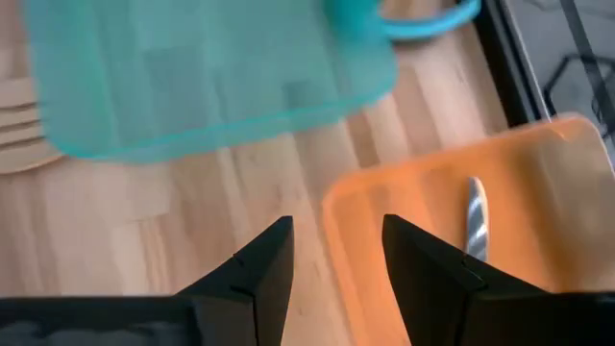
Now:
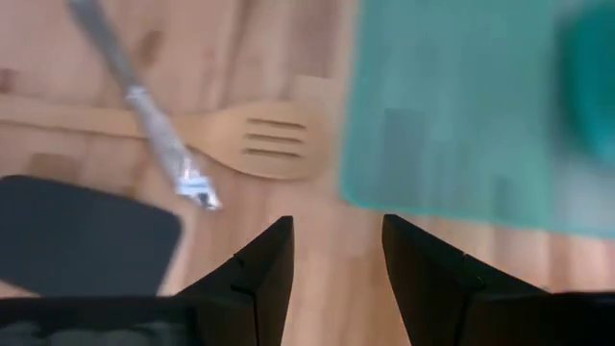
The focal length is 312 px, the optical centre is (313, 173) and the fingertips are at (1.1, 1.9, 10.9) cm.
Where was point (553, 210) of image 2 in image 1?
[340, 90]
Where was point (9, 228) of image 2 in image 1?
out of view
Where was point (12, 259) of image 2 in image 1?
out of view
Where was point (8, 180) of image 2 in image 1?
out of view
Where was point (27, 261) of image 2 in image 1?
out of view
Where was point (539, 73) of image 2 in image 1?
out of view
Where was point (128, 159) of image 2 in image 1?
out of view
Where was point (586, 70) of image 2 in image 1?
out of view
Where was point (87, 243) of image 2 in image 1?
out of view
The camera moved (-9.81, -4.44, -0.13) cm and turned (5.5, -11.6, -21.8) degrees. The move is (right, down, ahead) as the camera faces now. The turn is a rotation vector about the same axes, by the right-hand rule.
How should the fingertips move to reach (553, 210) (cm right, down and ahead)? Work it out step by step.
Same point in image 1: (340, 90)
Lens distortion: small
Without the rotation = (340, 90) rotated by (-5.5, 11.6, 21.8) degrees = (428, 146)
Disparity in x = 428 - 553 = -125 px
Pixels from centre = 428 - 313 = 115 px
Depth = (focal length * move right - pixels from centre * move ahead) / disparity = (312 * (-9.81) - 115 * (-0.13)) / (-125) = (-3060.72 - (-14.95)) / (-125) = -3045.77 / (-125) = 24.4 cm
Right of the camera: about 19.0 cm
Down from the camera: about 3.0 cm
Offset = (right, down, depth) - fingertips = (19.0, 3.0, 24.4) - (1.1, 1.9, 10.9) = (17.9, 1.1, 13.5) cm
Between the fingers? no
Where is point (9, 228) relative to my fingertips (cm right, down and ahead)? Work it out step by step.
Same point in image 1: out of view, so can't triangulate
Estimated depth: about 20.6 cm
Right of the camera: about -20.4 cm
Down from the camera: about 3.7 cm
Offset = (right, down, depth) - fingertips = (-20.4, 3.7, 20.6) - (1.1, 1.9, 10.9) = (-21.5, 1.8, 9.7) cm
Between the fingers? no
